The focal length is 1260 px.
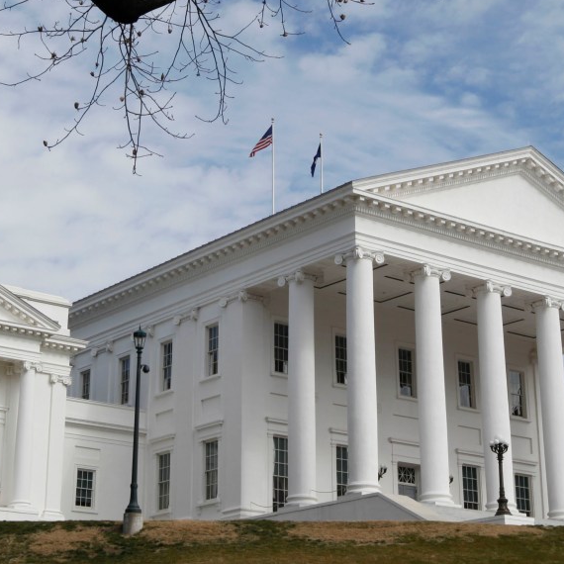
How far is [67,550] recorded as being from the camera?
1228 inches

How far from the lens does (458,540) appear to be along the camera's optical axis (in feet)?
102

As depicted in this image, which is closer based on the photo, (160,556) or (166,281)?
(160,556)

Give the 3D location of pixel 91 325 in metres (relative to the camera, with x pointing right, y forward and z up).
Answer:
(-8.40, 55.43, -1.90)

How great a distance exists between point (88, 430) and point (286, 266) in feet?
36.9

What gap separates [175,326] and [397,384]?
9.16 metres

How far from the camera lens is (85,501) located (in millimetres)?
49053

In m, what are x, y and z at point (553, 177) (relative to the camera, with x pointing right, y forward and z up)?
(10.59, 48.96, 4.07)

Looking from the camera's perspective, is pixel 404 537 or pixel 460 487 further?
pixel 460 487

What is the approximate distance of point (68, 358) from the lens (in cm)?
4812

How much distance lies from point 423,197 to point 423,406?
7.72 m

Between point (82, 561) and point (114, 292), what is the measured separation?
23.8 m

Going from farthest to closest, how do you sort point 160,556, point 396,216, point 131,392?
point 131,392, point 396,216, point 160,556

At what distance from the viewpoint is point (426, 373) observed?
138ft

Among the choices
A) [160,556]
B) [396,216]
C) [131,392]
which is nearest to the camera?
[160,556]

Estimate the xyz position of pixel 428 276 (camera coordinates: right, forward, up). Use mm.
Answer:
(5142, 43960, 190)

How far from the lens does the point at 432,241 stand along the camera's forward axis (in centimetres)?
4461

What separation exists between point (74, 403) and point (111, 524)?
52.9 ft

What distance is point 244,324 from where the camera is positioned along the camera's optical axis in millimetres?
46291

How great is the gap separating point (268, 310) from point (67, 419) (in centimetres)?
905

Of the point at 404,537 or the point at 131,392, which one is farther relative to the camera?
the point at 131,392

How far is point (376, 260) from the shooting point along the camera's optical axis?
140ft

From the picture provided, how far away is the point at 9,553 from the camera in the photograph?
3118 centimetres
